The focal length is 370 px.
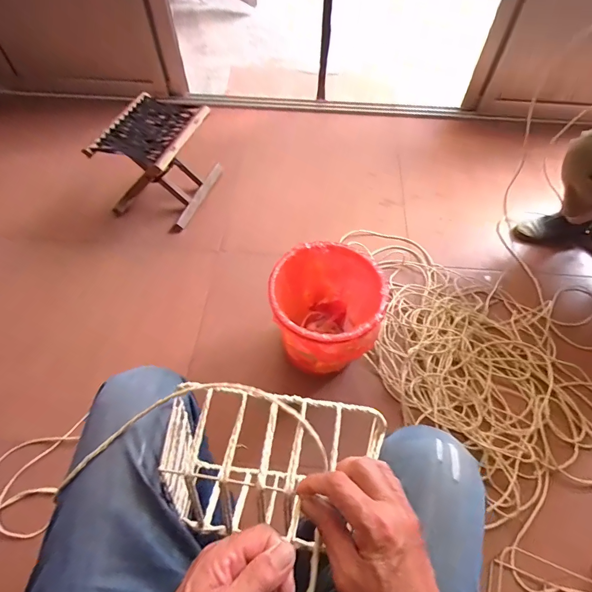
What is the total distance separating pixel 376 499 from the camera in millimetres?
314

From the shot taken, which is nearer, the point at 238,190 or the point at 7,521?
the point at 7,521

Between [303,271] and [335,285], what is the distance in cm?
11.2

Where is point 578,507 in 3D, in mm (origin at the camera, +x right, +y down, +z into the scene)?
(590, 442, 776)

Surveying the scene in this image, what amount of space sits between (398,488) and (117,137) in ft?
3.884

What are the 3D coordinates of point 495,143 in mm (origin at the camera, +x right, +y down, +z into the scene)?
(727, -554, 1351)

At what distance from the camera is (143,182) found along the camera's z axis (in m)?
1.188

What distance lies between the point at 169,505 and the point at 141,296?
73.2 cm

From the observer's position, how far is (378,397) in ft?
3.015

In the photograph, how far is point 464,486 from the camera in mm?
383

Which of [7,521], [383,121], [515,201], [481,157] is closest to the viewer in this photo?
[7,521]

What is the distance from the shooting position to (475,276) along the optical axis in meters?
1.099

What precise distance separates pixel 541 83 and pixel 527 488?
1388mm

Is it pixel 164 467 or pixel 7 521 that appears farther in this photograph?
pixel 7 521

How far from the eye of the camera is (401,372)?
0.902 m

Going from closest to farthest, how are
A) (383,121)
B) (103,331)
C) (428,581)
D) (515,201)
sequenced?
1. (428,581)
2. (103,331)
3. (515,201)
4. (383,121)

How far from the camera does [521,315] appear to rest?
101.8 cm

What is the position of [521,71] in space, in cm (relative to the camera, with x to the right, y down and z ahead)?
(83.2, -83.0, 137.0)

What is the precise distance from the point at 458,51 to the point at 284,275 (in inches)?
79.70

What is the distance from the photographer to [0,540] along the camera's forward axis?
0.748m

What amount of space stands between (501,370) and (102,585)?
3.006 feet

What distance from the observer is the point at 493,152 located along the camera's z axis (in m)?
1.346
